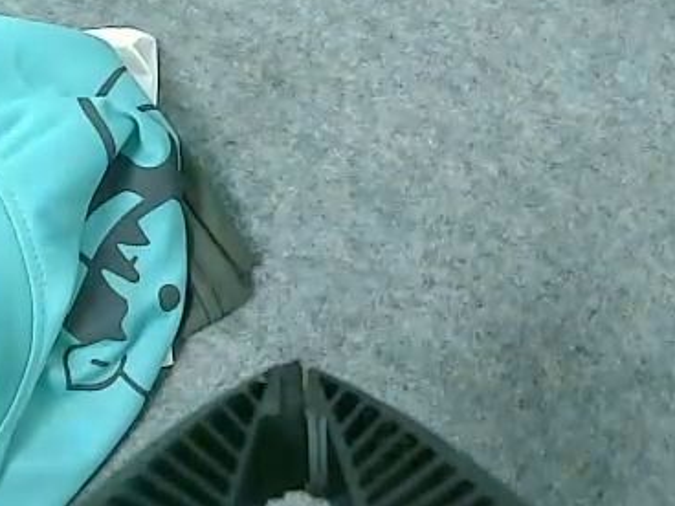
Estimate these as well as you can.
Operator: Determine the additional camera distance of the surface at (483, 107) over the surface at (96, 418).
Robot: 0.082 metres
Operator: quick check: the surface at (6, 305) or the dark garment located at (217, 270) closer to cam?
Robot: The surface at (6, 305)
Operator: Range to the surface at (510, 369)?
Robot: 0.349 metres
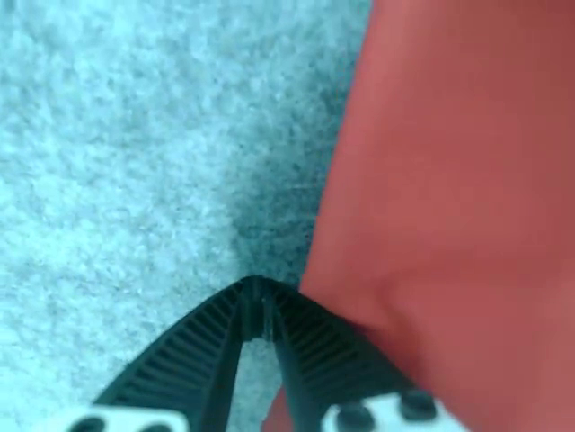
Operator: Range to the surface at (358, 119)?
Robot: 0.086 metres
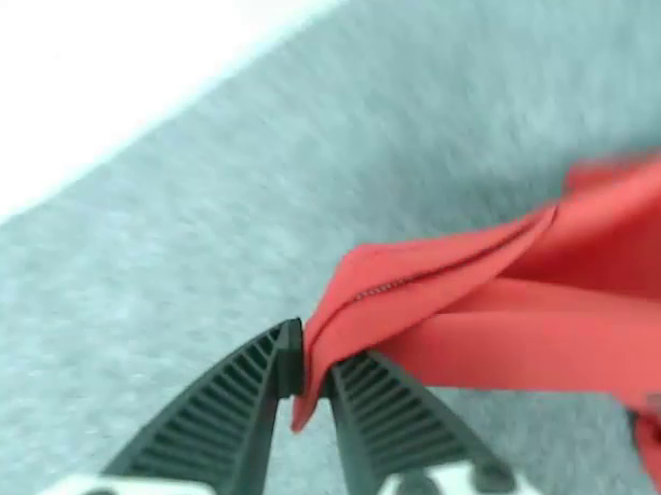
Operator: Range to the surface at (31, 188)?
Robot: 0.355 metres
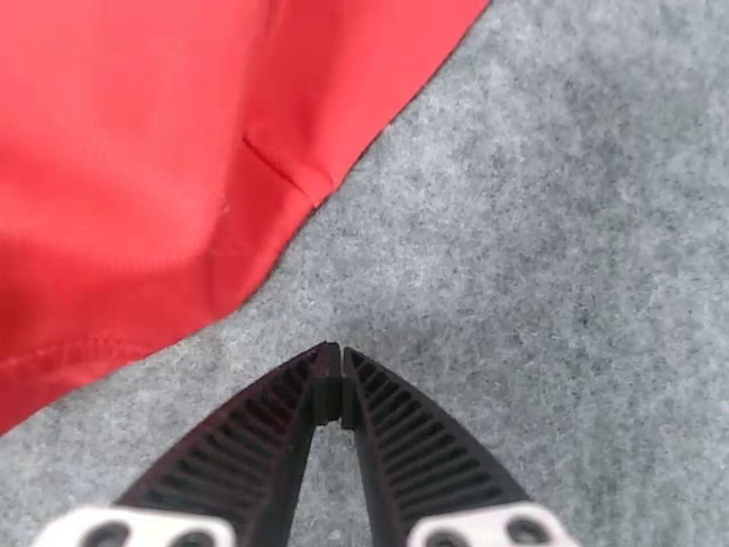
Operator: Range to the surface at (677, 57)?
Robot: 0.151 metres
